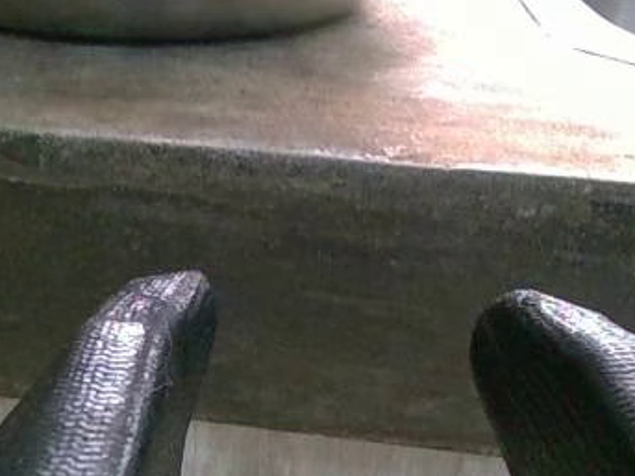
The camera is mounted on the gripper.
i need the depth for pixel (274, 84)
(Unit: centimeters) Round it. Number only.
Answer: 19
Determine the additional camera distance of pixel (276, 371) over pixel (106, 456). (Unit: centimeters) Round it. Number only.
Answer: 12
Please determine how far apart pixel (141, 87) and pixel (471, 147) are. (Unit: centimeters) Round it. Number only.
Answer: 8
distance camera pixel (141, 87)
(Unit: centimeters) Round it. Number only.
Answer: 18
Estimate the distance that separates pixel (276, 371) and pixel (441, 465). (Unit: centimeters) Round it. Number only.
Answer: 7
